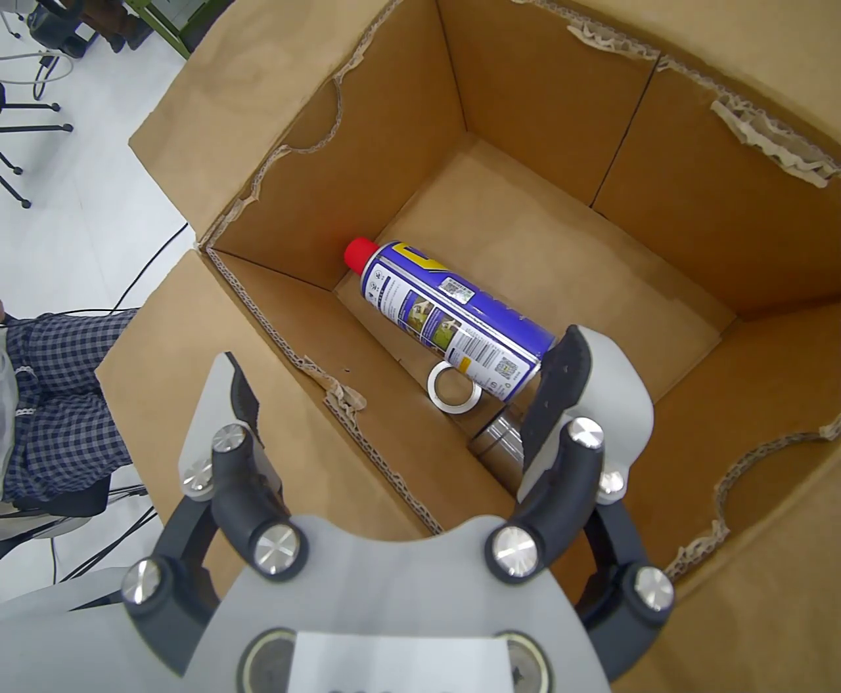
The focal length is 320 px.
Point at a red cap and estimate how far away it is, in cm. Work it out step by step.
Pixel: (360, 249)
Opposite edges: (349, 267), (368, 239)
Size in pixels = √((368 - 349)² + (267 - 239)²) = 34 px
Physical size ≈ 3.1 cm
Distance from the camera = focal length · physical size / size in pixels = 320 · 3.1 / 34 = 29.2 cm
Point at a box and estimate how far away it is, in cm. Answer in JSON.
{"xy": [602, 176], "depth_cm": 21.4}
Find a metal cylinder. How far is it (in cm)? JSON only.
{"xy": [497, 446], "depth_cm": 22.9}
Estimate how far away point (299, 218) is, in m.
0.244
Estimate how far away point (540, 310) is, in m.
0.272
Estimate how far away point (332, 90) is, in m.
0.192
